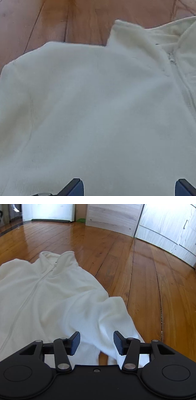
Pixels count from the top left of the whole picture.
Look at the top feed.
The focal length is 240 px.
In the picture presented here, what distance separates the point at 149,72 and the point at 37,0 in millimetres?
425

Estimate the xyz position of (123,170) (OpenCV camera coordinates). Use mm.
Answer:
(21, 62, 195)

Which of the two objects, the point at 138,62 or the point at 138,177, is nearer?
the point at 138,177

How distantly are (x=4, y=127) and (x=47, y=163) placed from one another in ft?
0.20

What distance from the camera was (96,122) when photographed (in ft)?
0.76

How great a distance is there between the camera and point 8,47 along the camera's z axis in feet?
1.28

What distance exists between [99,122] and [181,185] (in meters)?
0.12

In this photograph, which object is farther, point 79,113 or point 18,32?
point 18,32

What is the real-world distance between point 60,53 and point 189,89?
0.17 m

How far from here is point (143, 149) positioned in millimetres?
211

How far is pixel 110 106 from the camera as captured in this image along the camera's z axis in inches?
9.77

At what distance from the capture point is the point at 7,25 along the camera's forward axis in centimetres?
46.0

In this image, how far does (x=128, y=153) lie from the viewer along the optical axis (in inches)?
8.16

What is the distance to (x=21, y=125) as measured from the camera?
22.4 cm

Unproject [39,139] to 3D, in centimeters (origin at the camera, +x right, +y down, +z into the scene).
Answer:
(-5.5, 3.7, 21.3)

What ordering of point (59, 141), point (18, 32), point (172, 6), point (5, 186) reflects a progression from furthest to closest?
point (172, 6) → point (18, 32) → point (59, 141) → point (5, 186)

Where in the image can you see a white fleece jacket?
(108,109)

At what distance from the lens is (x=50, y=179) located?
0.18 metres
